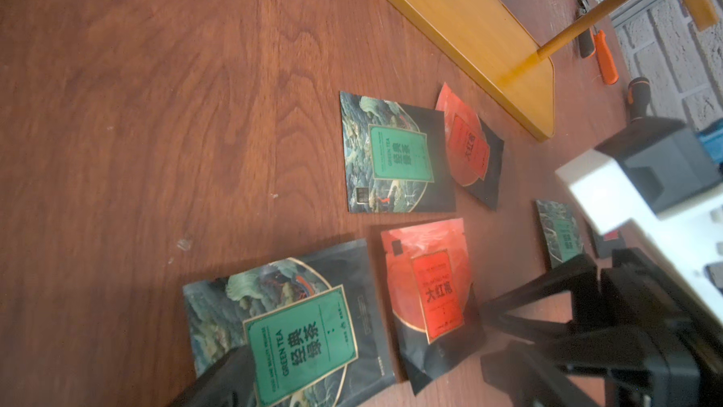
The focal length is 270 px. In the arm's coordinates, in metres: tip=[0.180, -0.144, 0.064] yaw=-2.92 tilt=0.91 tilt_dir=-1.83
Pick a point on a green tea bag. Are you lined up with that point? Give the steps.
Green tea bag: pixel (301, 336)
Going straight down, the gripper lands at: (325, 333)
Offset right in the picture ~ -0.011 m
Offset up in the picture ~ -0.001 m
Picture right, in the arm's axes = (cos(yaw), sin(yaw)) = (cos(-2.92), sin(-2.92)) = (-0.976, -0.220)
Picture up, in the arm's axes = (-sin(yaw), cos(yaw)) = (0.220, -0.976)
Move = offset right * picture right + offset up * picture up = -0.011 * (-0.976, -0.220) + (-0.001) * (0.220, -0.976) = (0.011, 0.003) m
New position = tip + move = (0.180, -0.144) + (0.011, 0.003) = (0.191, -0.141) m
Length of the move = sqrt(0.011**2 + 0.003**2) = 0.011 m
Lined up (within 0.02 m)? 0.011 < 0.02, so yes
